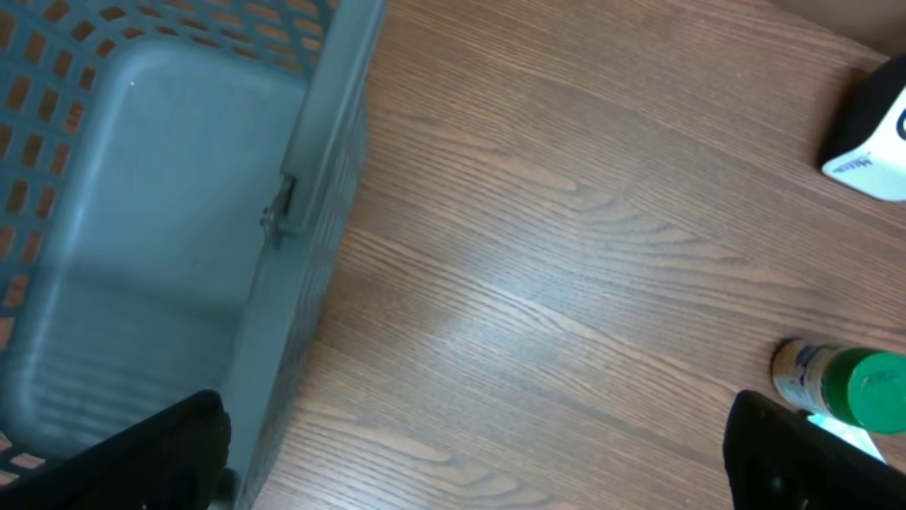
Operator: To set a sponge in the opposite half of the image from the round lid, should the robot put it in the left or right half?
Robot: left
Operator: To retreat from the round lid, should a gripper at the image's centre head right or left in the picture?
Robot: left
